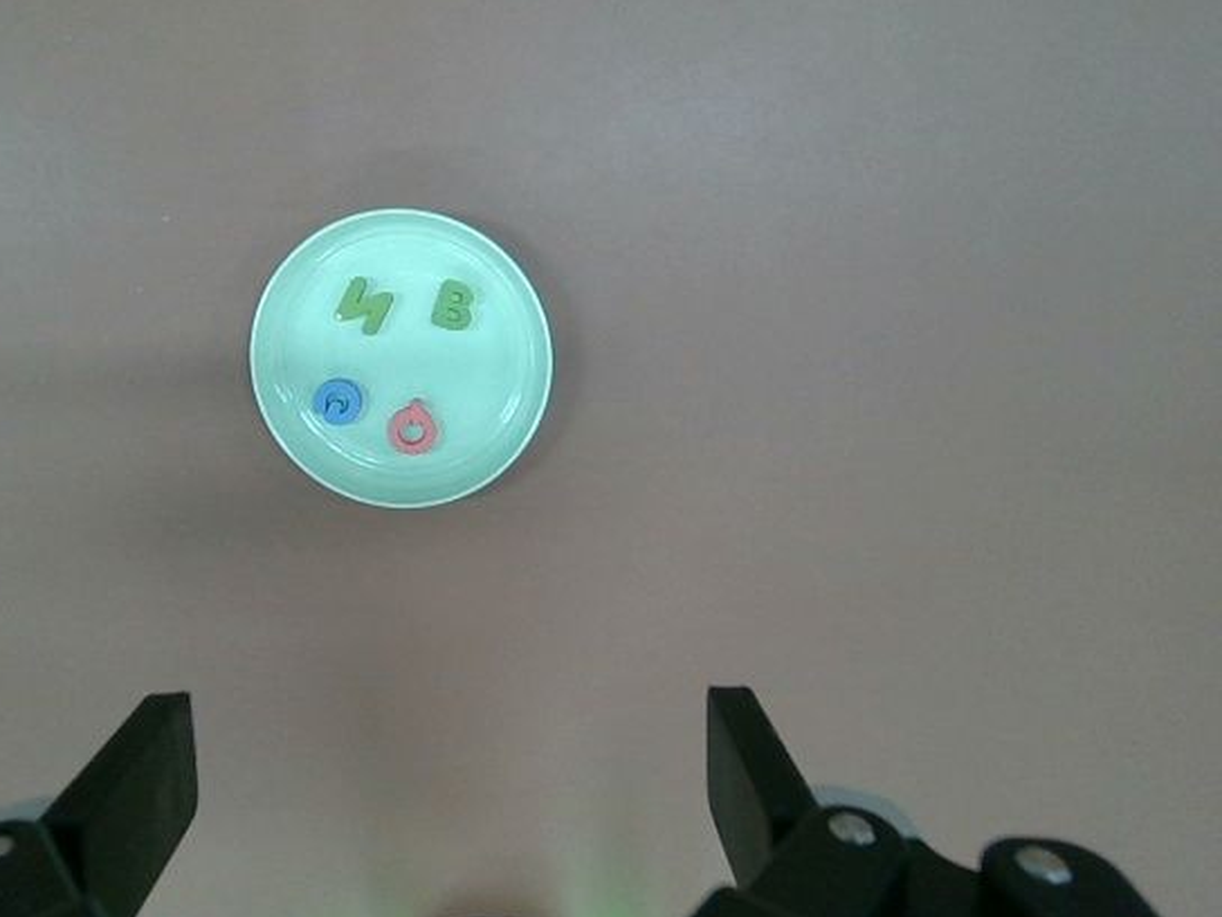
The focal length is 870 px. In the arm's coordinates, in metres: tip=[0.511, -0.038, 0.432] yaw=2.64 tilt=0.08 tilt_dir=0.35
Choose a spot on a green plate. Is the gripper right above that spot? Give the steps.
Green plate: at (493, 387)
Where the gripper would land: (520, 364)
Gap right in the image ≈ -0.020 m
Gap up in the image ≈ -0.016 m
Image right, in the arm's axes = (cos(yaw), sin(yaw)) = (cos(2.64), sin(2.64)) = (-0.877, 0.481)
Image up, in the arm's axes = (-sin(yaw), cos(yaw)) = (-0.481, -0.877)
Move = gap right × image right + gap up × image up = -0.020 × (-0.877, 0.481) + (-0.016) × (-0.481, -0.877) = (0.025, 0.004) m
New position = tip + move = (0.511, -0.038) + (0.025, 0.004) = (0.536, -0.034) m
Length of the move = √(0.025² + 0.004²) = 0.025 m
Lined up (within 0.02 m)? 0.025 ≥ 0.02, so no
